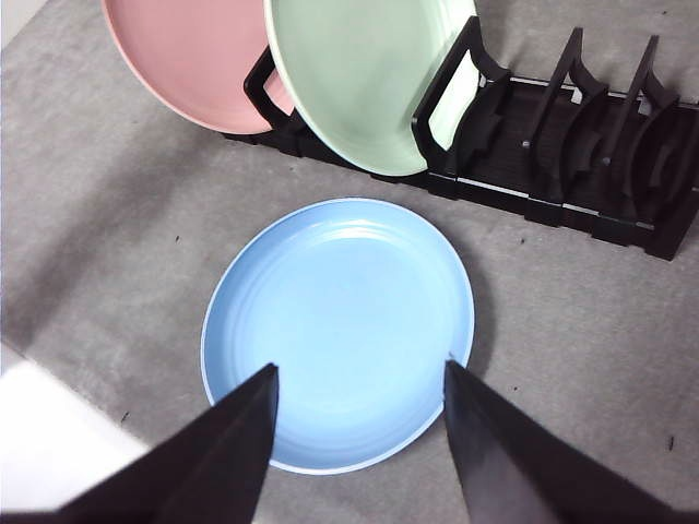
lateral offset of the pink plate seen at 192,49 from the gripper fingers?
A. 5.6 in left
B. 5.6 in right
A
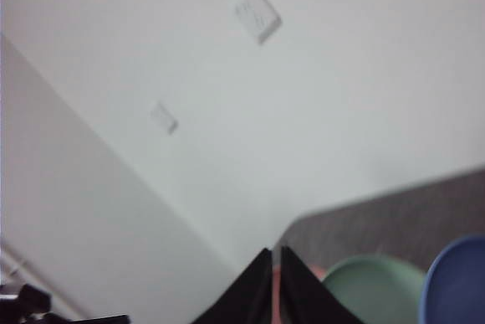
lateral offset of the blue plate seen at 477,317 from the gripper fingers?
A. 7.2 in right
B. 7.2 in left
A
